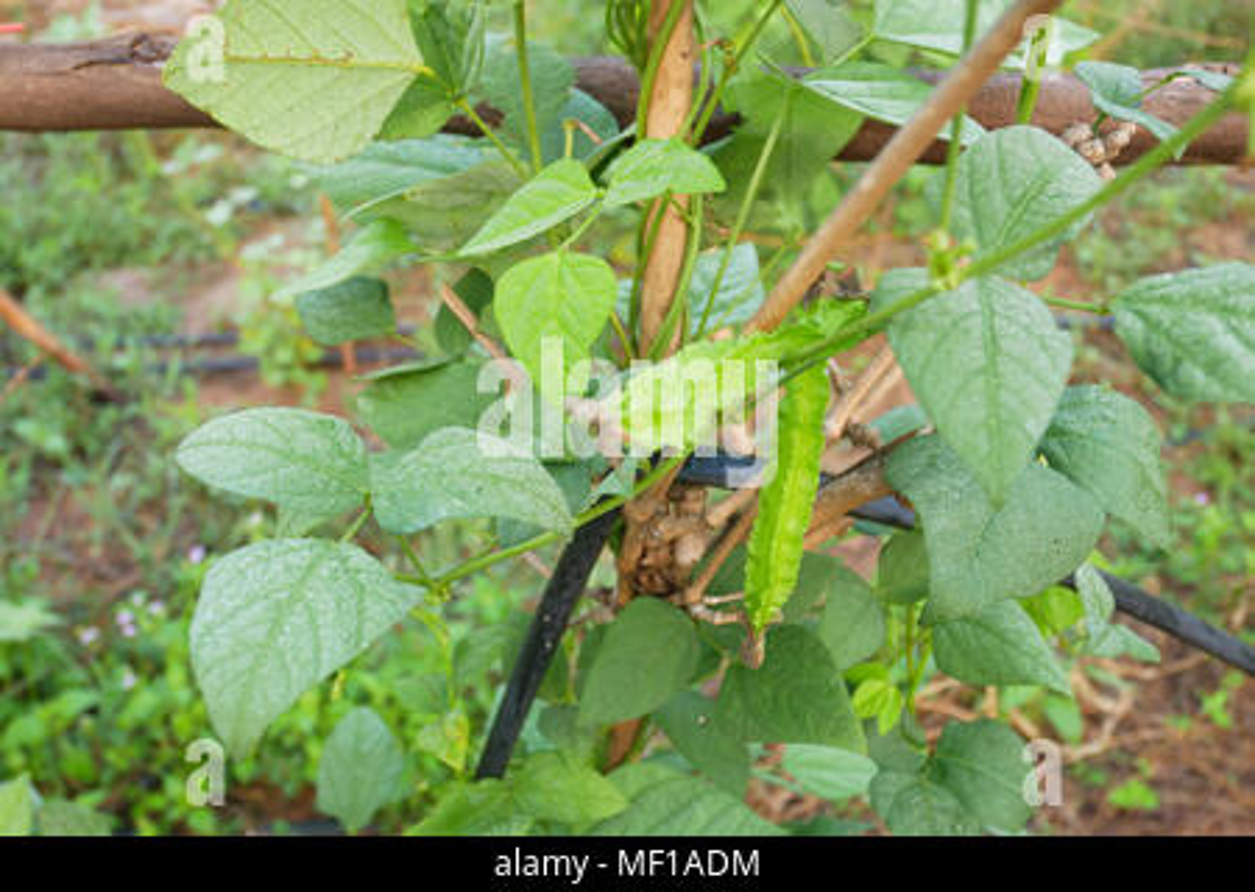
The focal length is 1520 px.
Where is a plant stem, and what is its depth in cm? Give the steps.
Position in the image: (1041, 232)
Endpoints: (790, 372), (1231, 104)
Size in pixels = √((1231 - 790)² + (372 - 104)²) = 516 px
Actual size ≈ 26.0 cm
Distance = focal length × actual size / size in pixels = 1520 × 26.0 / 516 = 76.6 cm
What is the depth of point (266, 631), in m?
0.89
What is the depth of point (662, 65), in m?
1.11
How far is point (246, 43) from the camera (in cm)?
96.7
